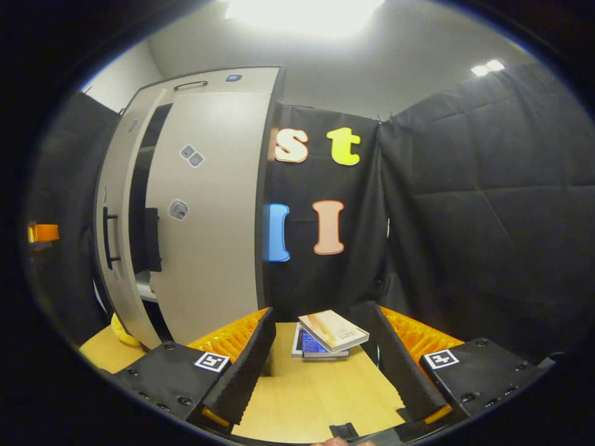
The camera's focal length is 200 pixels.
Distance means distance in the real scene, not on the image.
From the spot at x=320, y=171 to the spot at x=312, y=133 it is 10.4 inches.
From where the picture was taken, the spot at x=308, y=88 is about 39.3 inches away.
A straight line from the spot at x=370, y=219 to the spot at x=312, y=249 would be 14.3 inches long.
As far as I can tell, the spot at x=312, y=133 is 37.9 inches from the camera.
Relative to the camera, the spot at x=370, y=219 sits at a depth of 38.6 inches.
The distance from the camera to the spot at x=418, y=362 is 2.2 inches.
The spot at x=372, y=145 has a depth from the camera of 39.7 inches.
